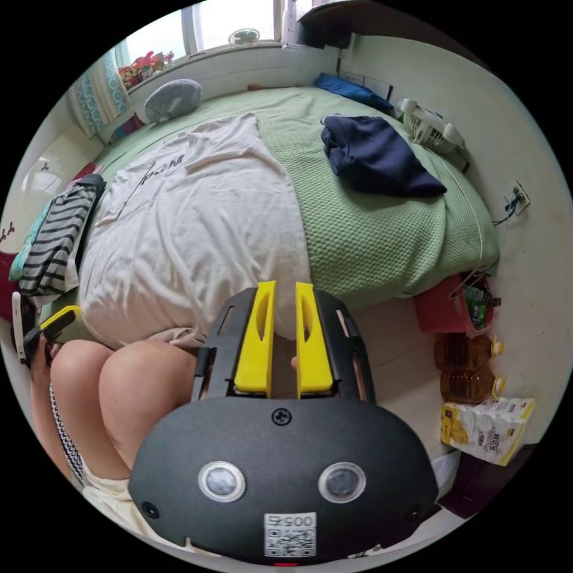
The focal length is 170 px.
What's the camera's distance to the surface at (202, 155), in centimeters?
Roughly 32.6cm.
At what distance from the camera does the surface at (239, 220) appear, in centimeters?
Roughly 25.1cm.
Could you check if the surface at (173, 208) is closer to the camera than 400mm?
Yes.
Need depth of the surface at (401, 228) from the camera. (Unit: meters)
Roughly 0.263m.
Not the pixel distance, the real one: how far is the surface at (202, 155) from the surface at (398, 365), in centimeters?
Roughly 117.3cm.
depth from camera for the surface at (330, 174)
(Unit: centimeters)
Roughly 30.8cm.
